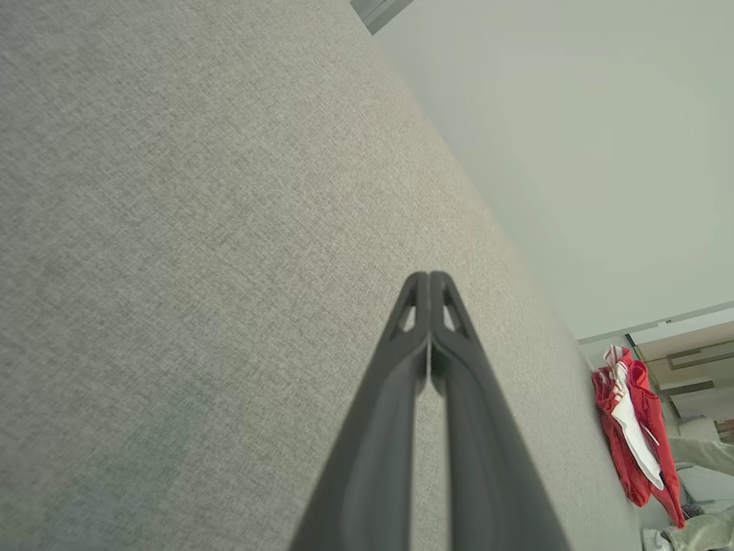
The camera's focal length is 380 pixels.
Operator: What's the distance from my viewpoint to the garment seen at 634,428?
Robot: The camera is 45.2 centimetres from the garment seen at 634,428.
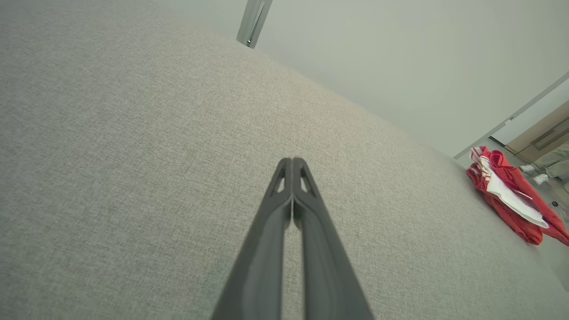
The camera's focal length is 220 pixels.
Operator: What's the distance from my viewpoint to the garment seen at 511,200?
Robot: The camera is 38.5 centimetres from the garment seen at 511,200.
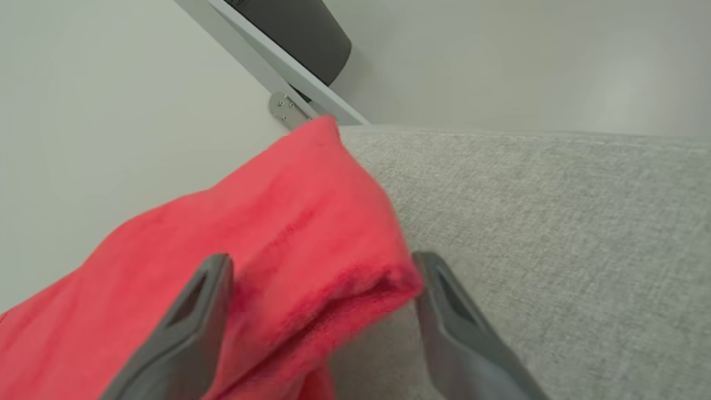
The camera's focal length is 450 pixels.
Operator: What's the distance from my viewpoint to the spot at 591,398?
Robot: The camera is 11.7 centimetres from the spot at 591,398.
